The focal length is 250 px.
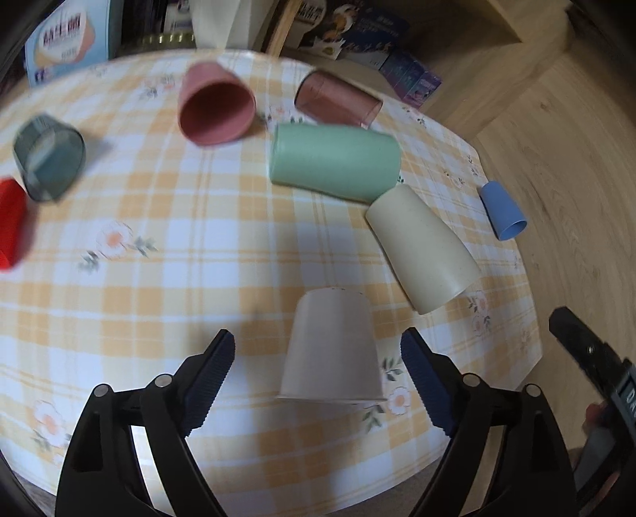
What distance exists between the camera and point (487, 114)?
1.371 feet

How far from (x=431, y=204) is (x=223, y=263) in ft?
0.913

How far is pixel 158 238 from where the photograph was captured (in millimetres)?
155

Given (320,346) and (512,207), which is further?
(512,207)

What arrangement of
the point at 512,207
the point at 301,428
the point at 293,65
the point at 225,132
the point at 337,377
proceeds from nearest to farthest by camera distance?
the point at 337,377, the point at 301,428, the point at 225,132, the point at 293,65, the point at 512,207

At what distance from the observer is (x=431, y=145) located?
397 millimetres

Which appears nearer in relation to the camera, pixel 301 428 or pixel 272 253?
pixel 301 428

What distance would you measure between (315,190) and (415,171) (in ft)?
0.617

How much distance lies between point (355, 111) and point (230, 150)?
0.475ft

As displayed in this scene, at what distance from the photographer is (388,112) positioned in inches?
14.98

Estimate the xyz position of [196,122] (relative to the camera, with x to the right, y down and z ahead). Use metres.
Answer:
(-0.119, -0.140, 0.191)

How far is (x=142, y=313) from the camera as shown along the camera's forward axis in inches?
5.24

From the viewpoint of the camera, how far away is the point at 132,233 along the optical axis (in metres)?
0.148

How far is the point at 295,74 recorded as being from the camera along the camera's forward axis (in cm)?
30.3

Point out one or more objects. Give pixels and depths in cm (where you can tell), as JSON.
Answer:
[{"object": "cream cup", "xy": [421, 247], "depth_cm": 18.4}, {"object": "dark clear cup", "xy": [50, 157]}, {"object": "checked tablecloth", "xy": [223, 255], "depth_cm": 17.2}, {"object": "brown clear cup", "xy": [338, 100]}, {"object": "pink cup", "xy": [215, 109], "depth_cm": 20.9}, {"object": "blue cup", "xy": [503, 211], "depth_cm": 34.5}]

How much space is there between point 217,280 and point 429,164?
14.67 inches

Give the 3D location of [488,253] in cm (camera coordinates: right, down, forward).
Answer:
(28.8, -1.8, 33.5)

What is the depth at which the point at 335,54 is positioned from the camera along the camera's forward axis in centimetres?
45.4
